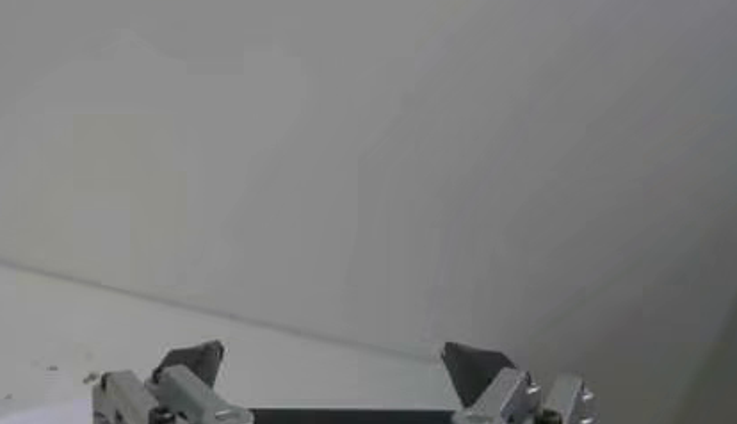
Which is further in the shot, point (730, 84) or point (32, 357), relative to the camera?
point (730, 84)

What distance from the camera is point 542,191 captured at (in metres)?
0.528

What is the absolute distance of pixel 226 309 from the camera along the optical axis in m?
0.562

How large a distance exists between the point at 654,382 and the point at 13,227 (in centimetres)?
63.4

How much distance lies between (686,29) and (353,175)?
11.53 inches

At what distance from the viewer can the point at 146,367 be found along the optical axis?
445mm

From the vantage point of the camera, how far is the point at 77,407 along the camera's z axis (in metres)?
0.354

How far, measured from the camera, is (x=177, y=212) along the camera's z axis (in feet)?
1.759

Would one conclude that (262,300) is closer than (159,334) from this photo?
No

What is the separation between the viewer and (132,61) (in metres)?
0.503

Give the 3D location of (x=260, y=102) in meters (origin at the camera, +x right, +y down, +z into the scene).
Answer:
(-0.097, -0.097, 0.511)

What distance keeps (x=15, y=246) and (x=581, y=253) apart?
21.25 inches

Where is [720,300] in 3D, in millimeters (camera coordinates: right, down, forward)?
(310, 78, 549)

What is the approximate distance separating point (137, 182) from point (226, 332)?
0.537 feet

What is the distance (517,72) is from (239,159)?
252 millimetres

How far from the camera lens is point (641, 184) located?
0.525 m

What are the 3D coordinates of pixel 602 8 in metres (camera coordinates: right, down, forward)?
(0.187, -0.165, 0.492)

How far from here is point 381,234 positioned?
1.770 ft

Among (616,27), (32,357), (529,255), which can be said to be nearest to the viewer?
(32,357)

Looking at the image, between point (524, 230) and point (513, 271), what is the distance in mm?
39

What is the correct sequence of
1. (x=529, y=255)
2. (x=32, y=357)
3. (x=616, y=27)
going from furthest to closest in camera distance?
(x=529, y=255), (x=616, y=27), (x=32, y=357)

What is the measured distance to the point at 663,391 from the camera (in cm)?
57.5
